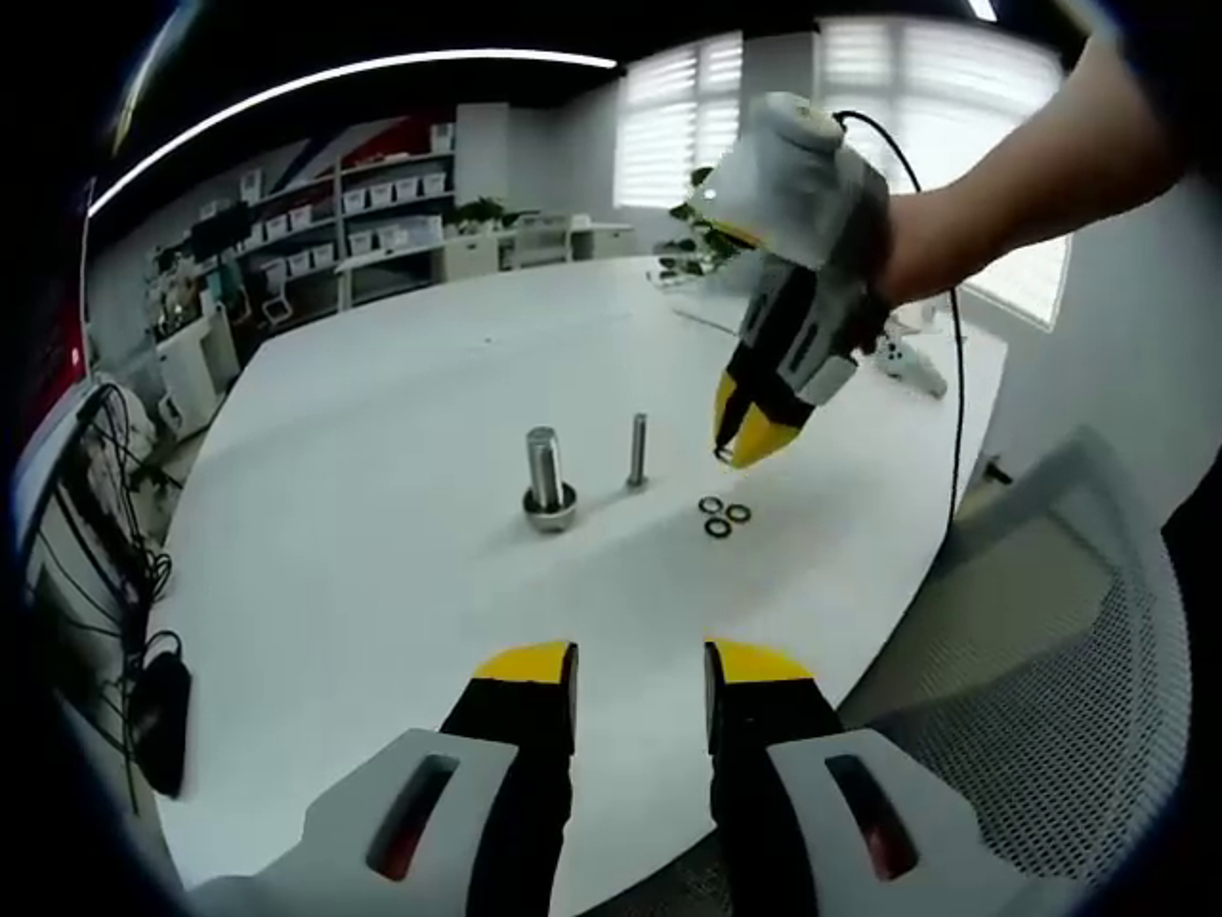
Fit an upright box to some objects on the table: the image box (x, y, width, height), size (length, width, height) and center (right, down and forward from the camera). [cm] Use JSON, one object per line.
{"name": "large silver bolt", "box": [523, 428, 54, 105], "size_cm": [3.2, 2.2, 6.7], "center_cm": [-3.9, 1.8, 25.3]}

